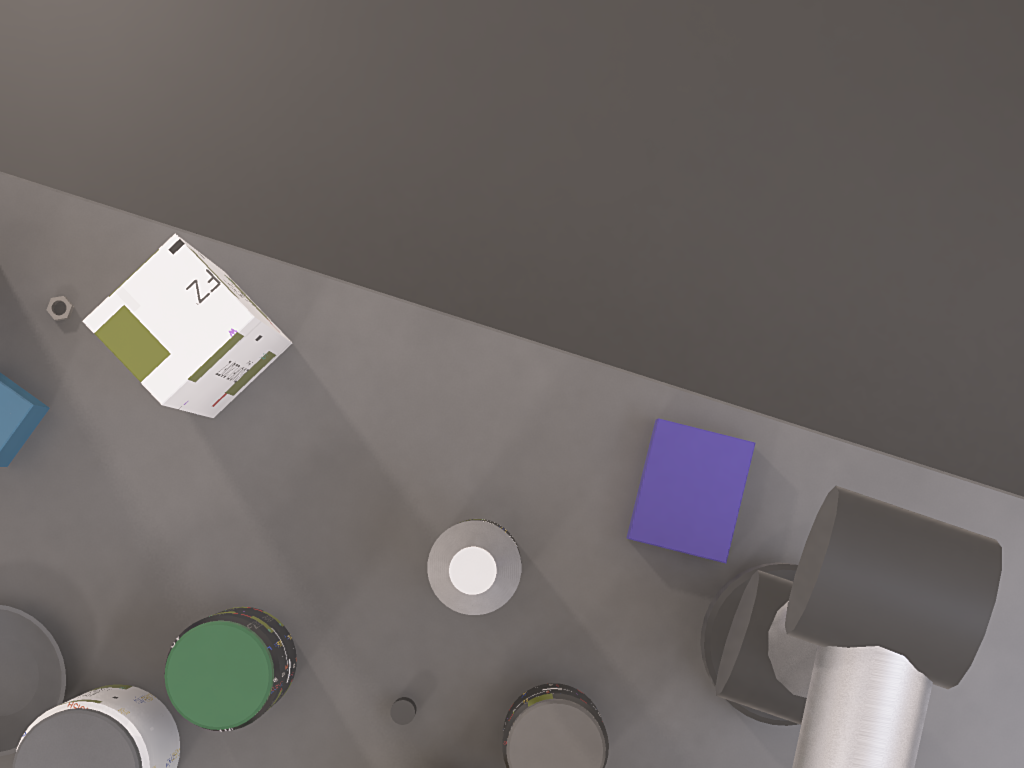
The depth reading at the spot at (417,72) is 2.31 m.
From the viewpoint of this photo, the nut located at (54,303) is 1.47 m away.
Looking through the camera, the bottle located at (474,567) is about 1.29 m away.
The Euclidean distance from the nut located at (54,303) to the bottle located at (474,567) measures 0.40 m.
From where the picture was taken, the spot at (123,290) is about 1.26 m away.
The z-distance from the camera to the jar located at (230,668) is 1.34 m.
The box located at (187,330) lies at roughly 1.26 m from the camera.
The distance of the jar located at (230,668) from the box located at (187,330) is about 0.23 m.
